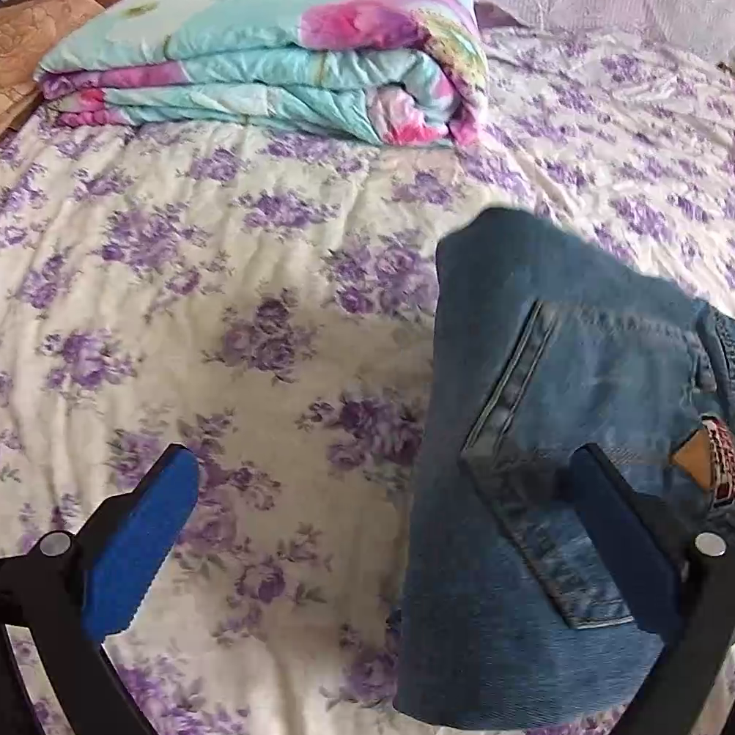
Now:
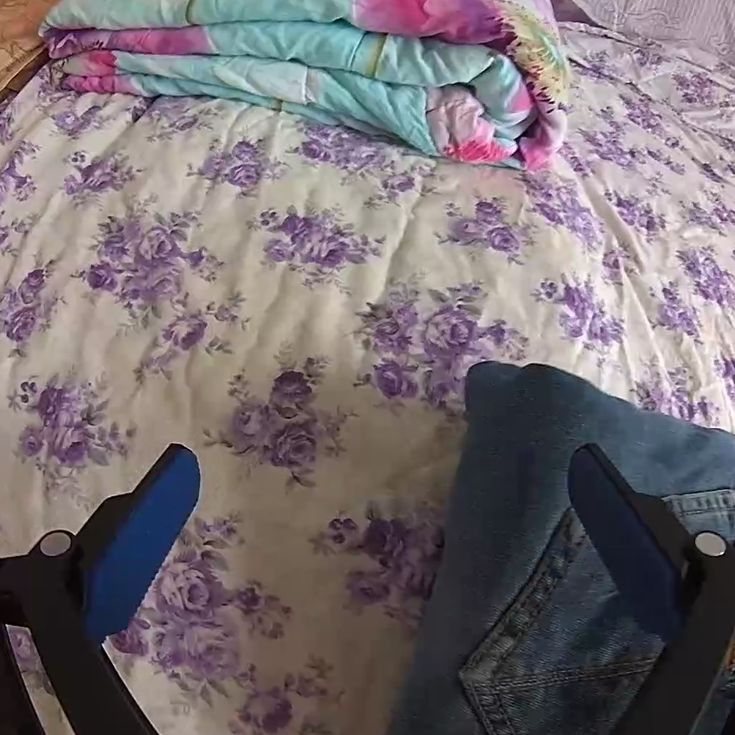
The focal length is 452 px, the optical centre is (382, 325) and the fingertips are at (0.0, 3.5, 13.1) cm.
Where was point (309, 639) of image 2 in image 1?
[298, 508]
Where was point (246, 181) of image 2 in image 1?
[225, 176]
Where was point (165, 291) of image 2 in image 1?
[165, 255]
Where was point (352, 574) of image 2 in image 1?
[331, 447]
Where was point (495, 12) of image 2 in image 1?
[412, 20]
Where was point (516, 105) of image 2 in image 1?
[439, 92]
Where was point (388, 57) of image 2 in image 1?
[331, 68]
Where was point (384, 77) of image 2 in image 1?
[329, 85]
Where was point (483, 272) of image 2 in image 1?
[422, 220]
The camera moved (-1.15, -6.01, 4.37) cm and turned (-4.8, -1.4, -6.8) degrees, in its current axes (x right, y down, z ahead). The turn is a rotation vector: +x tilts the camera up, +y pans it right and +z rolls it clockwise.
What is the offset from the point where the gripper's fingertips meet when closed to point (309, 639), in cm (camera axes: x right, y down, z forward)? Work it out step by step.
In image 1: (298, 508)
Lens distortion: too large to triangulate
Depth ≈ 13.6 cm
Right of the camera ≈ -2.7 cm
Down from the camera ≈ 11.6 cm
Offset = (right, down, depth) − fingertips = (-2.7, 11.6, 13.6) − (0.0, 3.5, 13.1) = (-2.7, 8.1, 0.5) cm
Between the fingers? no
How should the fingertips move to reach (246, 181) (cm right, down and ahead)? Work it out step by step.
In image 1: (225, 176)
Lens distortion: too large to triangulate
Depth ≈ 25.4 cm
Right of the camera ≈ -8.2 cm
Down from the camera ≈ -8.7 cm
Offset = (right, down, depth) − fingertips = (-8.2, -8.7, 25.4) − (0.0, 3.5, 13.1) = (-8.2, -12.2, 12.3) cm
Between the fingers? no
